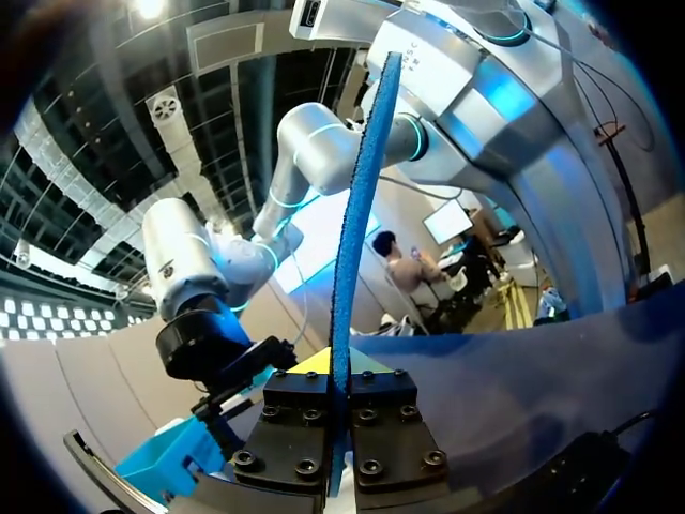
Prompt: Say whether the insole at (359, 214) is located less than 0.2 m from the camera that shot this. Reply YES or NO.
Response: YES

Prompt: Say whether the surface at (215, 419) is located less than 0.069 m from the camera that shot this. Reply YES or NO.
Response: NO

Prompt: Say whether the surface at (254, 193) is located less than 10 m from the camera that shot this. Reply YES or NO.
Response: YES

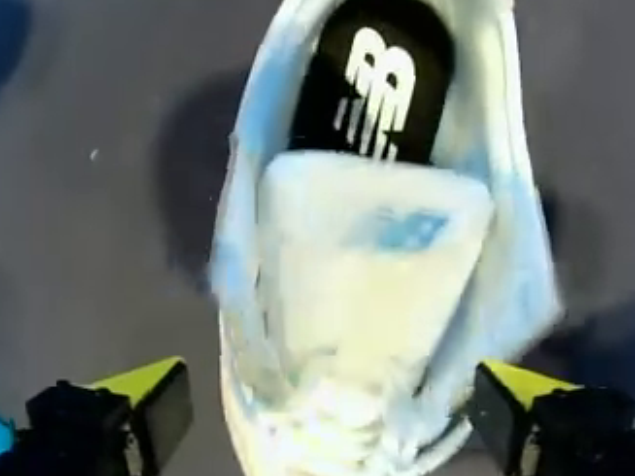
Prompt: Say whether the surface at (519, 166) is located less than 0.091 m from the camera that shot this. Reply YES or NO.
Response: NO

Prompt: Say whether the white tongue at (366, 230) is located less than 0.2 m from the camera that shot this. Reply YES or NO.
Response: YES

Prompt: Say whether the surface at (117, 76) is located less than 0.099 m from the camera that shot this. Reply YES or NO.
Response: NO

